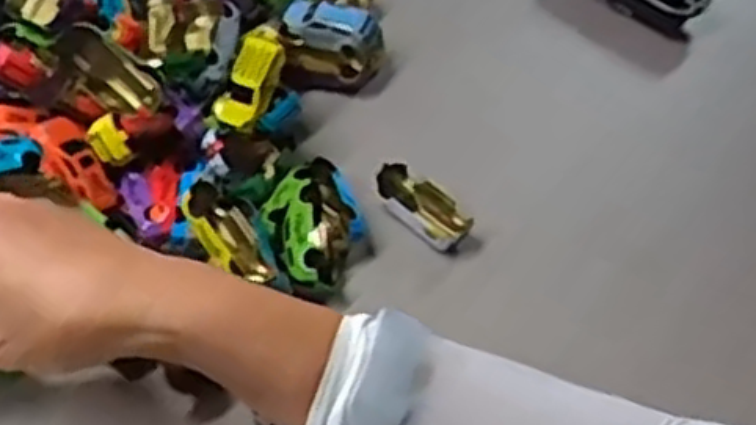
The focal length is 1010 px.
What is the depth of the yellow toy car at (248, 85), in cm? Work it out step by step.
Edges: (276, 31), (230, 128)
Physical span ≈ 6.4 cm
Span in the image = √((276 − 230)² + (128 − 31)²) = 107 px
Distance from the camera = focal length × physical span / span in the image = 1010 × 6.4 / 107 = 60.4 cm
